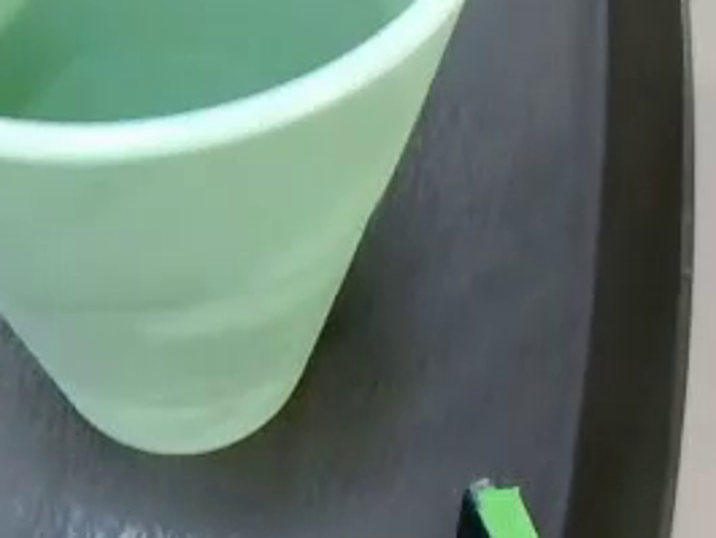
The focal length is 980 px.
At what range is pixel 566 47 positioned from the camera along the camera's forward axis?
29.0cm

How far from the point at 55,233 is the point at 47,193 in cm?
1.1

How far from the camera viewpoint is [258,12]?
0.177 meters

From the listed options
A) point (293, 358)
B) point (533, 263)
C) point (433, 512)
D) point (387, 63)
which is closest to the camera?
point (387, 63)

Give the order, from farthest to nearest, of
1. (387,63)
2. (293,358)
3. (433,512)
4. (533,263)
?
1. (533,263)
2. (433,512)
3. (293,358)
4. (387,63)

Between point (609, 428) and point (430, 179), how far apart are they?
8.1 cm

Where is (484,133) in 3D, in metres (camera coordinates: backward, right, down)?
(-0.273, 0.036, -0.037)

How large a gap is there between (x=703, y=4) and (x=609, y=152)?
7.9 cm

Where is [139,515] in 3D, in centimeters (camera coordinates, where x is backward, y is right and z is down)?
(-22.1, -5.0, 5.8)

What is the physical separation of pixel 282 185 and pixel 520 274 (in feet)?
0.537

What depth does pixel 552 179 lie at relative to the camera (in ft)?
0.881

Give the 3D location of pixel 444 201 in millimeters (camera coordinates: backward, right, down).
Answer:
(-262, 23, -18)

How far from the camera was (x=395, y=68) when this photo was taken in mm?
92

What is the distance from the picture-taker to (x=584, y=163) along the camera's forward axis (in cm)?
27.1

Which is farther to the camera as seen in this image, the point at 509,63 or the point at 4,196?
the point at 509,63

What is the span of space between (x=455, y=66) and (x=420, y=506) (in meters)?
0.127

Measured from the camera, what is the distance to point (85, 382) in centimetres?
17.4

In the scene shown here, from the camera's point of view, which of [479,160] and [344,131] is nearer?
[344,131]

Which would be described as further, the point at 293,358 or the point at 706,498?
the point at 706,498

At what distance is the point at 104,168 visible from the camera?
85mm

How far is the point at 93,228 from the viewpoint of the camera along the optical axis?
98 millimetres

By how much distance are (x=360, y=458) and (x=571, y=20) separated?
152mm

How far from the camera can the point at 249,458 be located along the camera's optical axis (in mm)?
229
